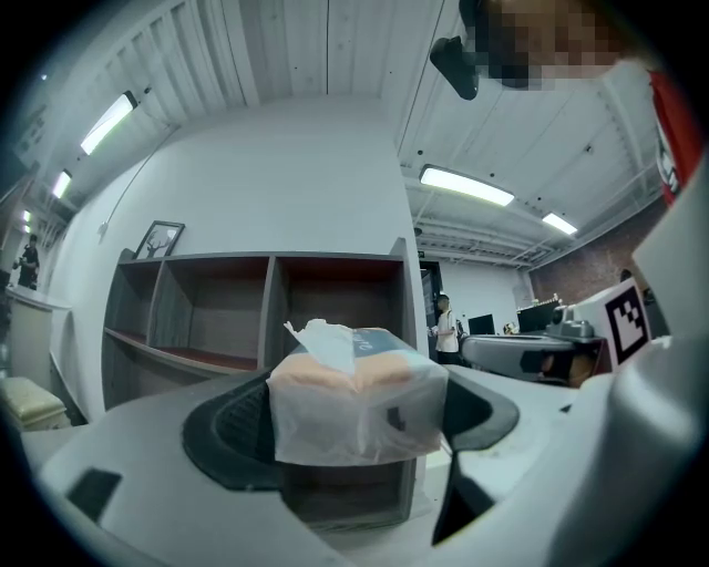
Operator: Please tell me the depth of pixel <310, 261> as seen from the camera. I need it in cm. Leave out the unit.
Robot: 31.8
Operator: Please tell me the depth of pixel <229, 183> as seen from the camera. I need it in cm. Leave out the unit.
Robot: 52.7
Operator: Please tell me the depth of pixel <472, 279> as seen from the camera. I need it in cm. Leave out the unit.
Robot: 319.1
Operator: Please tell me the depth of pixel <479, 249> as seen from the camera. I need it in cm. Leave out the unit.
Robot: 291.4
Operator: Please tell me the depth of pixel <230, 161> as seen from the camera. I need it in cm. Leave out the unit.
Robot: 57.8
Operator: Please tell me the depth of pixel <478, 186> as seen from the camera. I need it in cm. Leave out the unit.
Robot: 127.2
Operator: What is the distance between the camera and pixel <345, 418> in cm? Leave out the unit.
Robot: 7.6
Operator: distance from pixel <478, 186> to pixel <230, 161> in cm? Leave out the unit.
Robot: 193.4
